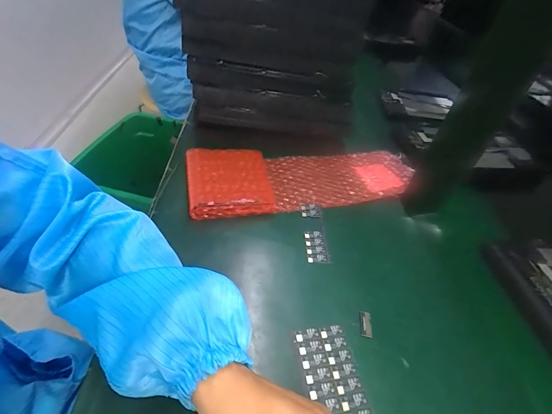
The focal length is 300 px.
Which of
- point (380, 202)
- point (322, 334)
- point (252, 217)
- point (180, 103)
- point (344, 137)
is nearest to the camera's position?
point (322, 334)

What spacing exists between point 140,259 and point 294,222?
0.674 ft

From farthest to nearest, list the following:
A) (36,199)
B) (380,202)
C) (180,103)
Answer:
(180,103)
(380,202)
(36,199)

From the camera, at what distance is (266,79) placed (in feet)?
1.424

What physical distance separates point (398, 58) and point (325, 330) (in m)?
1.201

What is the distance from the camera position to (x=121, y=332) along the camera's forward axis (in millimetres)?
213

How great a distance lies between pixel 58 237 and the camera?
0.251 m

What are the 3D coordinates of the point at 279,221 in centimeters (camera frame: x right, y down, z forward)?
(0.5, 1.9, 39.9)

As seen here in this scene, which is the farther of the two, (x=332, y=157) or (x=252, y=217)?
(x=332, y=157)

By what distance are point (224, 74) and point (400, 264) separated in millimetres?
350

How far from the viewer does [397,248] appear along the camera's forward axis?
1.234 feet

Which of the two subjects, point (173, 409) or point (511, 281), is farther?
point (511, 281)

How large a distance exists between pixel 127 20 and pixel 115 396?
1.121 metres

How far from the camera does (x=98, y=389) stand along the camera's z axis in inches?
9.48

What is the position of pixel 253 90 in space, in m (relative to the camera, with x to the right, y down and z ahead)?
(-0.032, -0.172, 0.445)

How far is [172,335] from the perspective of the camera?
19.0 centimetres

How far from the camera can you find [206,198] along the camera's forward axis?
0.370 meters

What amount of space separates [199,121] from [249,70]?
4.52 inches

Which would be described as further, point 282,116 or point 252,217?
point 282,116

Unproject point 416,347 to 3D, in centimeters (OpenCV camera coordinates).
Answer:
(14.5, 14.4, 31.1)

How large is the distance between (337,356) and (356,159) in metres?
0.336

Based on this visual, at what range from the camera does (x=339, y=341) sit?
0.957 feet

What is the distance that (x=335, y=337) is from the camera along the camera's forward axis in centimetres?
29.4
